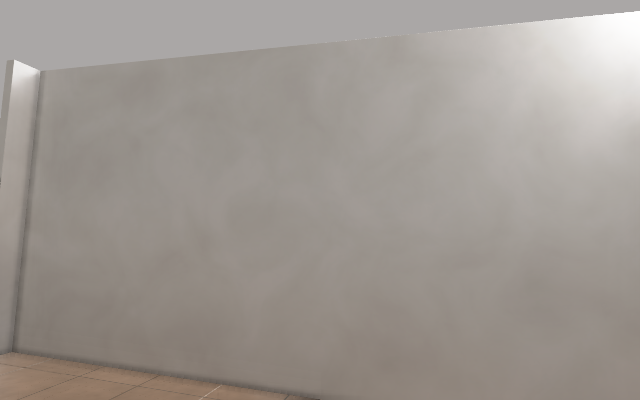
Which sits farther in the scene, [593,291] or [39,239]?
[39,239]

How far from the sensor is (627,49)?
1392 millimetres

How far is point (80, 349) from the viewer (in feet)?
6.215

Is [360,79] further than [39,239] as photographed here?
No

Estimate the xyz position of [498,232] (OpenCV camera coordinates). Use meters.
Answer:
(0.642, 0.117, 1.448)

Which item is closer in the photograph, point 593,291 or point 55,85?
point 593,291

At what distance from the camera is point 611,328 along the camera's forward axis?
1326mm

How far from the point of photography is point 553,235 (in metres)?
1.399

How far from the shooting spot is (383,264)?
1548 millimetres

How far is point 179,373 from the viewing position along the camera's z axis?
1741 mm

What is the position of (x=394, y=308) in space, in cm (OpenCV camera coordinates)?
(28.2, 41.0, 152.2)

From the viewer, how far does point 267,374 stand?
1633mm

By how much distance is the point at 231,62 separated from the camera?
71.63 inches

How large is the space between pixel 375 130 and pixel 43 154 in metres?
1.711

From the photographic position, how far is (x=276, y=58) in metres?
1.759

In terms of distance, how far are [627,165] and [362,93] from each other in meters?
0.962

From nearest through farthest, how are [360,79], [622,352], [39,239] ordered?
[622,352] → [360,79] → [39,239]

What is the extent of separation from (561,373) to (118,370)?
1.782 m

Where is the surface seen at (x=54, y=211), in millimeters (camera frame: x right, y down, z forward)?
(-1330, 58, 2017)

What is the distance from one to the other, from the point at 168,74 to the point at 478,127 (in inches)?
55.45

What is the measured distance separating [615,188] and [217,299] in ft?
5.103

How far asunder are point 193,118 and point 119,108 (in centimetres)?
42.4

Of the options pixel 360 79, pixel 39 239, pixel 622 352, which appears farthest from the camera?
pixel 39 239
